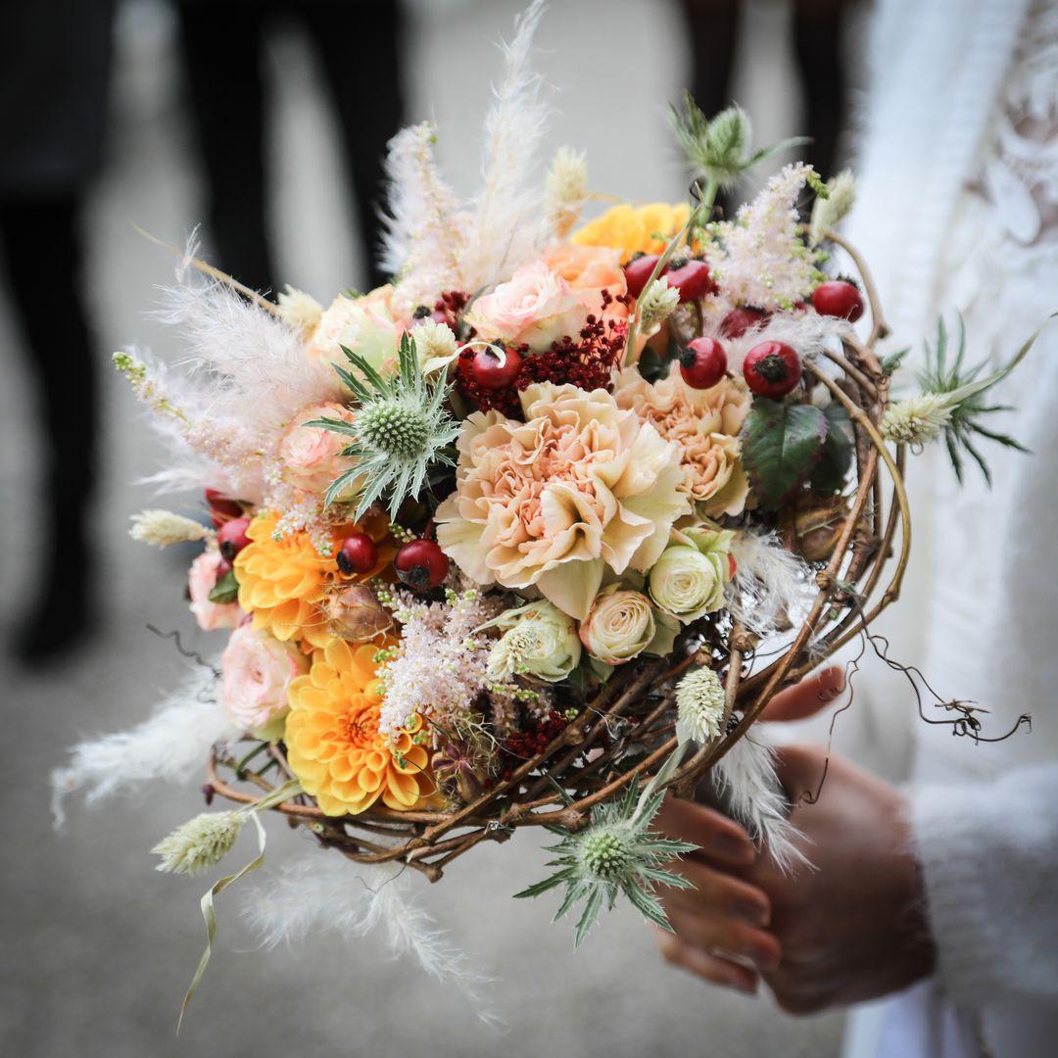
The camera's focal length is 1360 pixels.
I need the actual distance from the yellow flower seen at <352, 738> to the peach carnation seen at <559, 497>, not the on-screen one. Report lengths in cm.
10.2
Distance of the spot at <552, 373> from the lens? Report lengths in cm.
40.7
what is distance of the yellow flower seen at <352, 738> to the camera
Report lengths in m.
0.419
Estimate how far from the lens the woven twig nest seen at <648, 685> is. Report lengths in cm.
40.4
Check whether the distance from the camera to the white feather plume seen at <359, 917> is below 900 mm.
Yes
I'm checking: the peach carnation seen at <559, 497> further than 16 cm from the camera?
Yes
